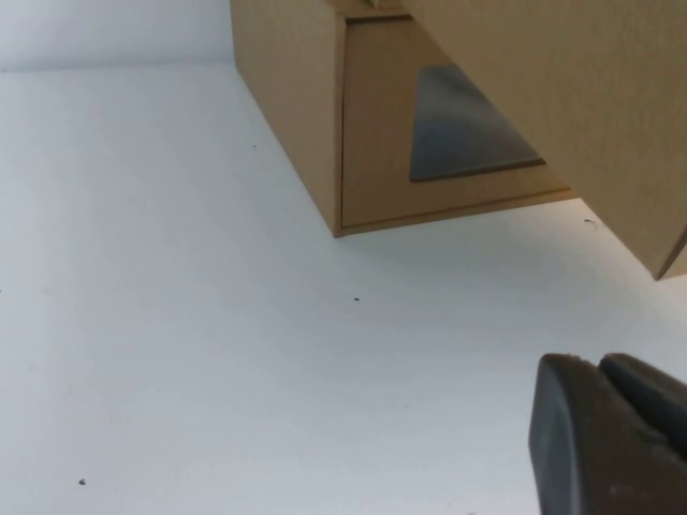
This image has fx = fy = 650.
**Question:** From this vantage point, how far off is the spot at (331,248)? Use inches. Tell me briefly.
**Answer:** The spot at (331,248) sits about 16.4 inches away.

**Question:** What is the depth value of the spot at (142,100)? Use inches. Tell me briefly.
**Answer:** About 22.9 inches from the camera.

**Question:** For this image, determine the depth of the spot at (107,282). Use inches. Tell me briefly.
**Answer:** The camera is 15.0 inches from the spot at (107,282).

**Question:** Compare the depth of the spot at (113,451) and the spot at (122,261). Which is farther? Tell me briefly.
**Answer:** My answer is the spot at (122,261).

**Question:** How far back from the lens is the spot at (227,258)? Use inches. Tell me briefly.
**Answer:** Estimated at 15.9 inches.

